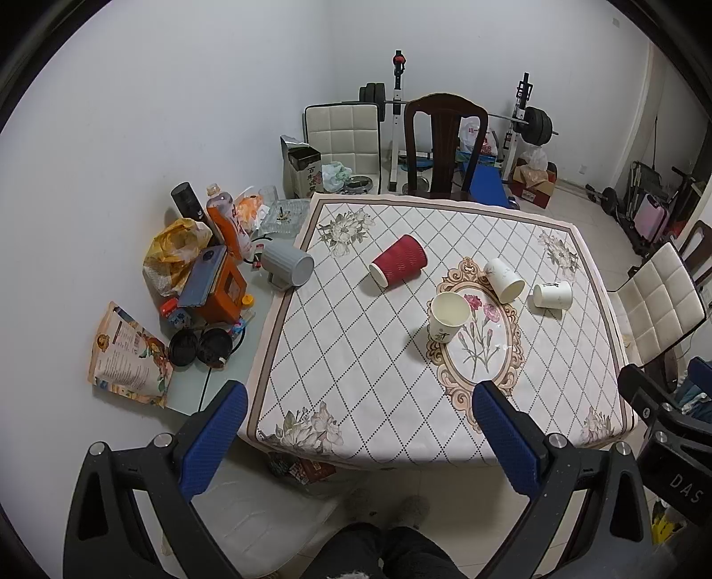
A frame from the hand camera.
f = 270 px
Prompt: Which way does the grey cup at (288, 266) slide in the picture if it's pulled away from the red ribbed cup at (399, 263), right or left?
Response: left

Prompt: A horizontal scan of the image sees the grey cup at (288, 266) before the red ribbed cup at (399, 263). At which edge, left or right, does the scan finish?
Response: right

